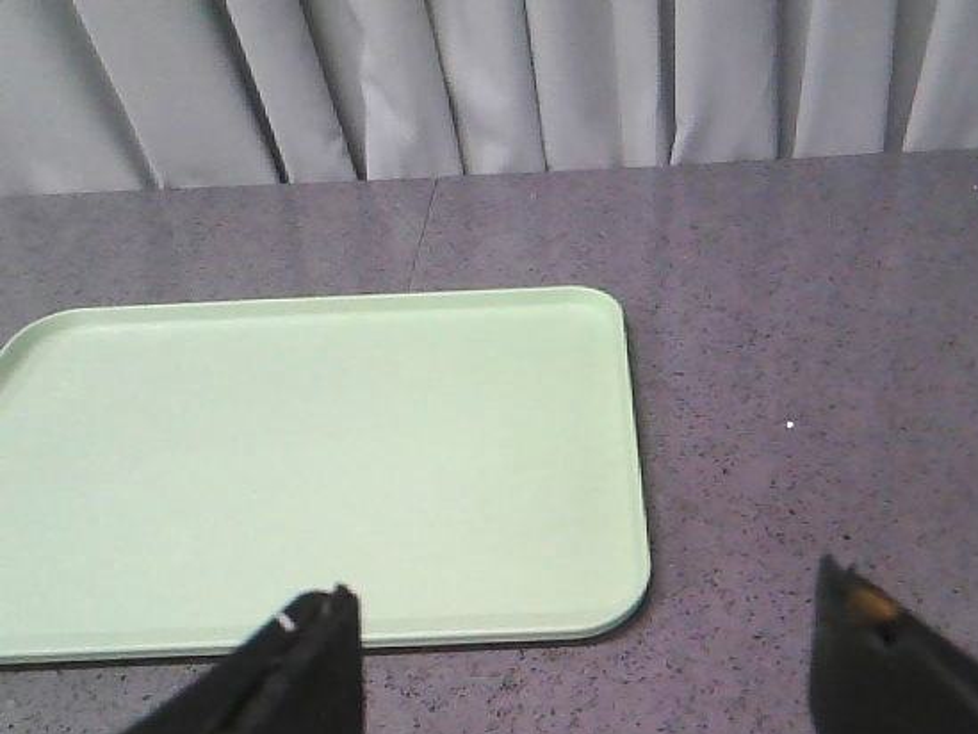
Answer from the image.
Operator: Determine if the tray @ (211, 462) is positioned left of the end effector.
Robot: Yes
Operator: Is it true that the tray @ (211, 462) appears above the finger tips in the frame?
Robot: Yes.
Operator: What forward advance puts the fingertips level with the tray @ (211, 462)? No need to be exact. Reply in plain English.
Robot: The gripper's remaining advance to be level with the tray @ (211, 462) is 0.32 m.
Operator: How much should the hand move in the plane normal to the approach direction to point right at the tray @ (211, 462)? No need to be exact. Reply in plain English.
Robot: The sideways and vertical offset from the gripper's axis to the tray @ (211, 462) is 0.19 m to the left and 0.12 m down.
